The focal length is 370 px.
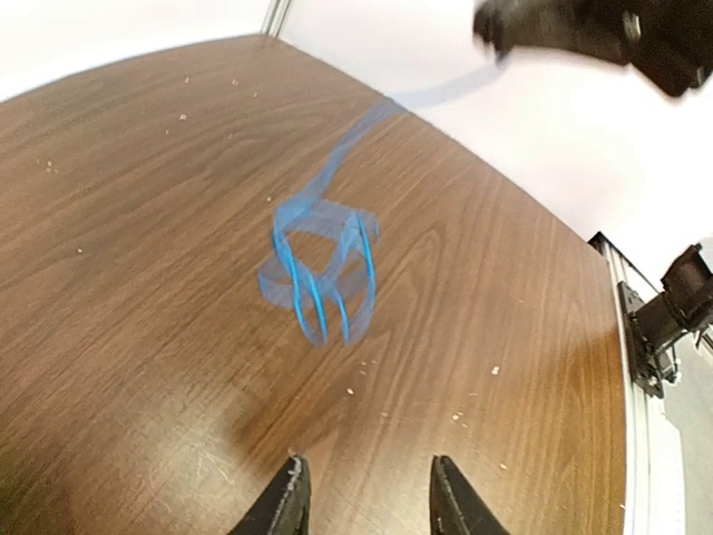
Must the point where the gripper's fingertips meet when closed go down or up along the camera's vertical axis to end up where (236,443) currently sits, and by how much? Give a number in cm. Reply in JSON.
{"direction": "down", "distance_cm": 3.0}

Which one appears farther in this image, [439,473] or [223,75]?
[223,75]

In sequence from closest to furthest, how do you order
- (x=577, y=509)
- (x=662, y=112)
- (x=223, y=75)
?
(x=577, y=509), (x=223, y=75), (x=662, y=112)

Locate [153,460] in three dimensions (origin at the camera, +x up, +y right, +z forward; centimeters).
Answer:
(-8.7, -10.1, 14.5)

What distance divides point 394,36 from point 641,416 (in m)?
0.64

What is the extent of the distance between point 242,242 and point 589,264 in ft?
1.58

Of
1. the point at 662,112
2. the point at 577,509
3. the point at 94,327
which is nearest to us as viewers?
the point at 94,327

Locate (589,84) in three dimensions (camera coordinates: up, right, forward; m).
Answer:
(0.296, 0.340, 0.448)

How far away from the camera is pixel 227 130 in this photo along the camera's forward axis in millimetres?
322

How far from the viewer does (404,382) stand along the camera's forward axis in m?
0.23

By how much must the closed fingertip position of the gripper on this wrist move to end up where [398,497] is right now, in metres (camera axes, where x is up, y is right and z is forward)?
(-0.068, 0.017, 0.090)

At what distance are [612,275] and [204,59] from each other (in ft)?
2.20

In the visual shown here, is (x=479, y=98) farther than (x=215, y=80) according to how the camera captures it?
Yes

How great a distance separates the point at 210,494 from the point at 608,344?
16.94 inches

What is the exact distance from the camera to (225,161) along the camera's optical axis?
29.5cm

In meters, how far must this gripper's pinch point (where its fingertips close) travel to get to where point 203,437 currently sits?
0.11

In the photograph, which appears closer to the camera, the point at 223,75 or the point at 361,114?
the point at 223,75

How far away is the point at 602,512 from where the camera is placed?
226 mm

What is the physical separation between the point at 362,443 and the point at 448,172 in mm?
357

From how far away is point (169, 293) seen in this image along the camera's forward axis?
0.663 feet

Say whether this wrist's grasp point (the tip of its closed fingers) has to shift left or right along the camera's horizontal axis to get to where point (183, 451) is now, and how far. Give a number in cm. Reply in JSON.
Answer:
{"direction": "left", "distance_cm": 9.0}

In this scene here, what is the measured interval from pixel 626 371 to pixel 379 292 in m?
0.33

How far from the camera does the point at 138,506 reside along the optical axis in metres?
0.13

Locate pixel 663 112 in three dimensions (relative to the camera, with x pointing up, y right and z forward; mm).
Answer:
(258, 461, 415)

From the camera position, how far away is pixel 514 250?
1.322 feet

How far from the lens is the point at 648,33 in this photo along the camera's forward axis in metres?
0.09

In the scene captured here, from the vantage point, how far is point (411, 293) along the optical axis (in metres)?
0.29
